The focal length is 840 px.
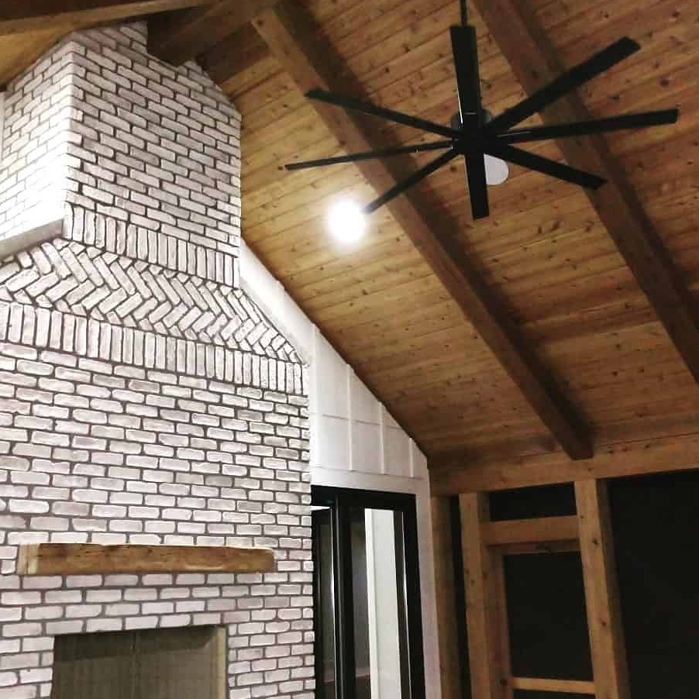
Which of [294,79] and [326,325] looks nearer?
[294,79]

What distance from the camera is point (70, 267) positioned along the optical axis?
4.61m

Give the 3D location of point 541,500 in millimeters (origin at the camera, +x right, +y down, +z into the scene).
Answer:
(1601, 1259, 7041)

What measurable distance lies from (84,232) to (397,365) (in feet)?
9.63

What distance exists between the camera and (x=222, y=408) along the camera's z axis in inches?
203

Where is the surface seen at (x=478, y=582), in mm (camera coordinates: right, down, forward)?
(1055, 1905, 6885)

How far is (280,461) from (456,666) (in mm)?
2827

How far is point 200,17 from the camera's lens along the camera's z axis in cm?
496

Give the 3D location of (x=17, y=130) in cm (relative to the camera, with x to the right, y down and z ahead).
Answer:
(-205, -135, 516)

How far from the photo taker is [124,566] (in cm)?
432

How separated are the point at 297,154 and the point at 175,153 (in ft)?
3.05

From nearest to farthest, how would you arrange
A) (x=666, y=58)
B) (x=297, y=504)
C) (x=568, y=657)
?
(x=666, y=58) < (x=297, y=504) < (x=568, y=657)

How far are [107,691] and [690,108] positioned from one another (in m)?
4.42

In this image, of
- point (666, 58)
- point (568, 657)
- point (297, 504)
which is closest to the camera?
point (666, 58)

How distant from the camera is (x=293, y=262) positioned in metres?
6.52

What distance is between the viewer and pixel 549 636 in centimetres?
687

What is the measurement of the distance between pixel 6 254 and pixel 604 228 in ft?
11.4

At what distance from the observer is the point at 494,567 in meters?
7.01

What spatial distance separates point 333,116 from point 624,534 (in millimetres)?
3974

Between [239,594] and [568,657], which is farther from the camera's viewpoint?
[568,657]

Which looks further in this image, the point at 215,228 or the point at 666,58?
the point at 215,228

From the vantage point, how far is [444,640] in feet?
23.1

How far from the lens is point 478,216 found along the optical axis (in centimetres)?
393
